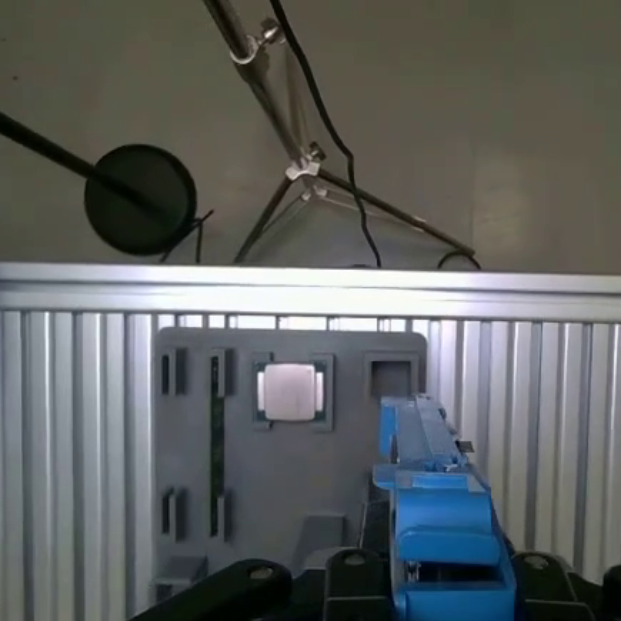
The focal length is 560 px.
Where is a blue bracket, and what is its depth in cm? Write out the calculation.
Position in the image: (451, 574)
Edge pixels: (391, 542), (498, 526)
Apparent size = √((498 - 391)² + (542 - 526)²) = 108 px
Actual size ≈ 2.1 cm
Depth = focal length × actual size / apparent size = 560 × 2.1 / 108 = 10.9 cm
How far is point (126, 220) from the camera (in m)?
1.217
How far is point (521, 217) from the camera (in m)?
1.266
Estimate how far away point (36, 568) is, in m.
0.439
